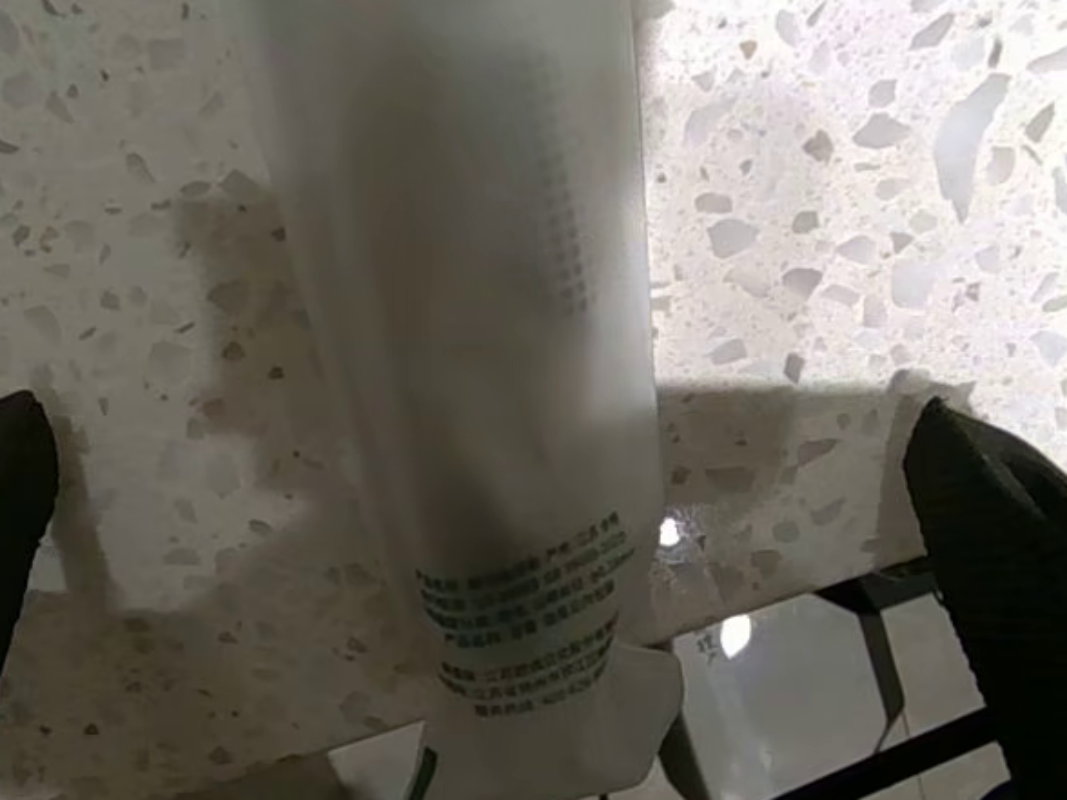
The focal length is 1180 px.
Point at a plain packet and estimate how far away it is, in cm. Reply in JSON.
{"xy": [458, 291], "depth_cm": 10.7}
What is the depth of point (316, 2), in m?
0.099
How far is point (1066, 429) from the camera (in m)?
0.133
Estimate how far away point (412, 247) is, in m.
0.106
